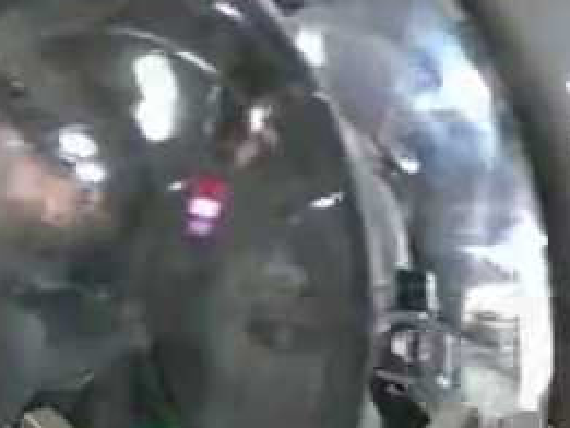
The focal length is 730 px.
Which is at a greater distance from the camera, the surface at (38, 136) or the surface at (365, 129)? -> The surface at (38, 136)
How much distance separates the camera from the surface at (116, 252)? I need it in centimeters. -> 44.2 centimetres
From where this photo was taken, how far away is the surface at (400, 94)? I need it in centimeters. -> 34.7 centimetres
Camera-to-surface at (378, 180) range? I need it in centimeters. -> 34.8 centimetres
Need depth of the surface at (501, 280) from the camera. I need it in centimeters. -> 33.2 centimetres
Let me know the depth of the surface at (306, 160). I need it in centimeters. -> 37.6 centimetres
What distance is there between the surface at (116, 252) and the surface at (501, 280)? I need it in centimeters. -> 22.8 centimetres
